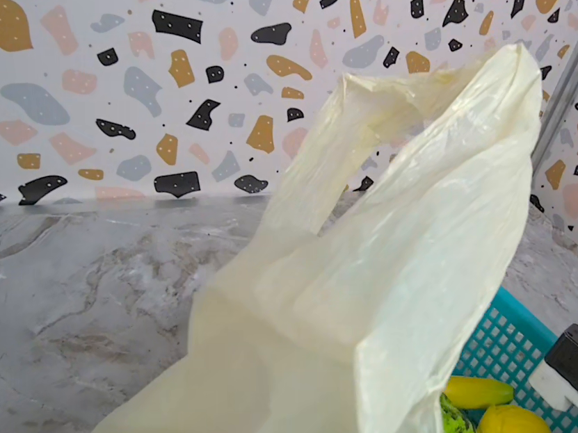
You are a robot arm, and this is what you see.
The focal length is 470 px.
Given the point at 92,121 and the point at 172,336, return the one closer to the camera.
point at 172,336

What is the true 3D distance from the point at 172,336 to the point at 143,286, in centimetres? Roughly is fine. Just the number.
7

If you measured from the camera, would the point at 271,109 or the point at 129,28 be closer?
point at 129,28

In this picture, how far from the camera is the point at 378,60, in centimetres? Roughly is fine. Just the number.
66

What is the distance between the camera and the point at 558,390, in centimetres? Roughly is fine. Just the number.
28

